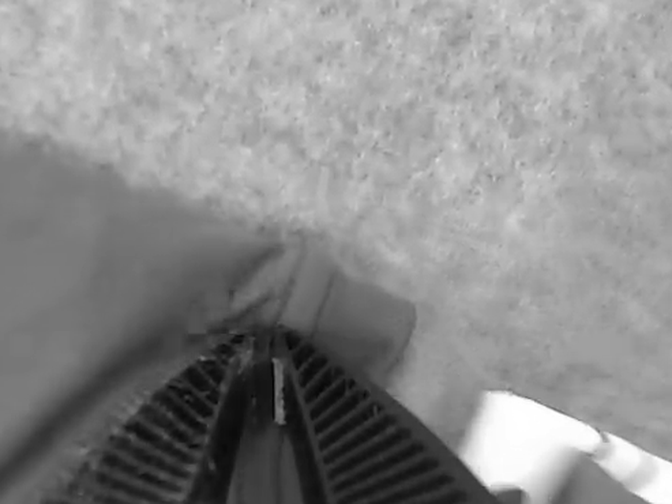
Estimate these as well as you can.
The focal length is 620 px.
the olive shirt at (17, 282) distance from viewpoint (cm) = 11.8
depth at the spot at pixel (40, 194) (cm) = 11.9
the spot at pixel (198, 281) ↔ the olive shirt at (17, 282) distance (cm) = 3.5
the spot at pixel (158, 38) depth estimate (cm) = 12.3
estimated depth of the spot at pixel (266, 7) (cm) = 12.6
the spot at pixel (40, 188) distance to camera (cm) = 11.9
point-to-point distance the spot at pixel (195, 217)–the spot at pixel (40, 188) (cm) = 3.0
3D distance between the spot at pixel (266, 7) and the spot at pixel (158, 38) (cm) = 2.3
